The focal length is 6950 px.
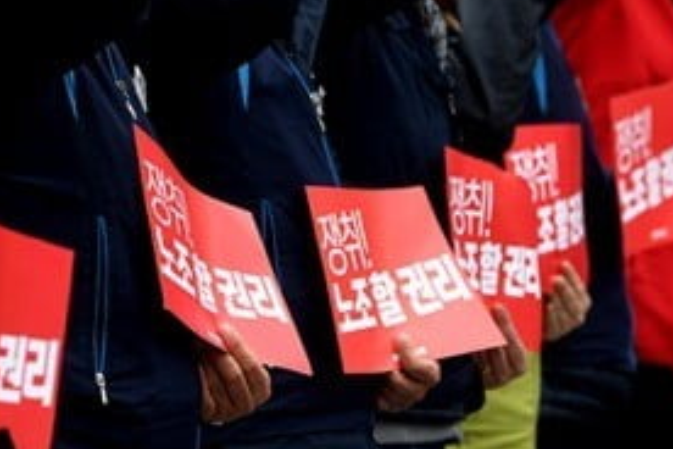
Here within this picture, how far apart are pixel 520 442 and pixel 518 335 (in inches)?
27.8

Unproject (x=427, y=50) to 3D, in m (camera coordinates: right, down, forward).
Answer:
(0.16, -0.31, 12.31)

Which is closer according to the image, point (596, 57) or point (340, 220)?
point (340, 220)

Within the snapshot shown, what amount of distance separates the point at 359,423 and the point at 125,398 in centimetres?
135

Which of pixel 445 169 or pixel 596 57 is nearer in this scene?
pixel 445 169

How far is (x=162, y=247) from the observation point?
9799 millimetres

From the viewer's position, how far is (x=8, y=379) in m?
9.40

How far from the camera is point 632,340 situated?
14251mm

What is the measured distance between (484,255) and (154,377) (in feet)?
9.08

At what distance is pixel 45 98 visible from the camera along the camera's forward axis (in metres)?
9.64

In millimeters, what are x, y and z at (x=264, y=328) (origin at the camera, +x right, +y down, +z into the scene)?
(-108, 155, 10410)

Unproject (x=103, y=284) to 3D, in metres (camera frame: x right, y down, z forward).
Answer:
(-0.32, 0.08, 9.67)

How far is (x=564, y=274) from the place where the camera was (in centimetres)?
1323

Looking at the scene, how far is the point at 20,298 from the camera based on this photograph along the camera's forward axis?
9.41 m

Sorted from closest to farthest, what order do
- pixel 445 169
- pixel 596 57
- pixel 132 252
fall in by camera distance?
pixel 132 252
pixel 445 169
pixel 596 57

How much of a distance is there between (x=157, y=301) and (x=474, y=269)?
263cm

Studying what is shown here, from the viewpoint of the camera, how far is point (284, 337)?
10503 mm

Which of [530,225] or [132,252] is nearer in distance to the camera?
[132,252]

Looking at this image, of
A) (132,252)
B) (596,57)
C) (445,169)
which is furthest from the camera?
(596,57)

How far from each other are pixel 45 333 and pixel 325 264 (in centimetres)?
158

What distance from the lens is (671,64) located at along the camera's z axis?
15267mm

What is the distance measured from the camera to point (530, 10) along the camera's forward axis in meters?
12.9

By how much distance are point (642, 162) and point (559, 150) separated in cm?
107
